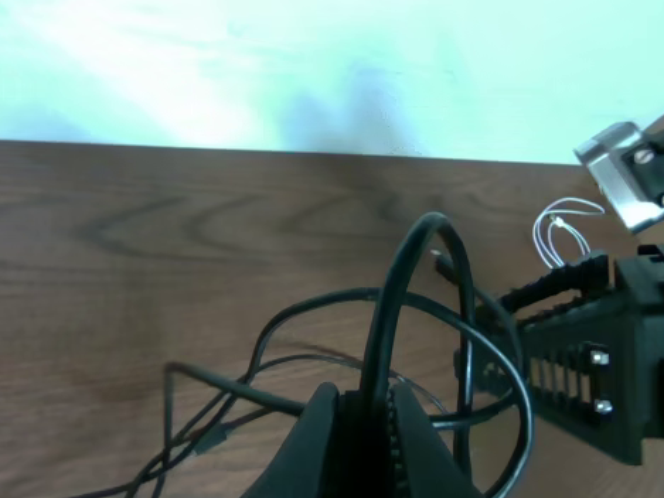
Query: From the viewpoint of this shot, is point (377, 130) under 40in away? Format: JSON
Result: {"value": true}
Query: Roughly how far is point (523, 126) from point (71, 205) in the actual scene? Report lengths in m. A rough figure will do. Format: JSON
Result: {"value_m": 0.60}
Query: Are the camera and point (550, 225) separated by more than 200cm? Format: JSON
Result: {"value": false}
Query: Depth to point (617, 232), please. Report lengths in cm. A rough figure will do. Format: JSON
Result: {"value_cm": 81}
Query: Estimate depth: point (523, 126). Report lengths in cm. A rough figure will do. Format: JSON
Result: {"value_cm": 68}
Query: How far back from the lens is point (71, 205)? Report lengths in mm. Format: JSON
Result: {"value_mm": 445}
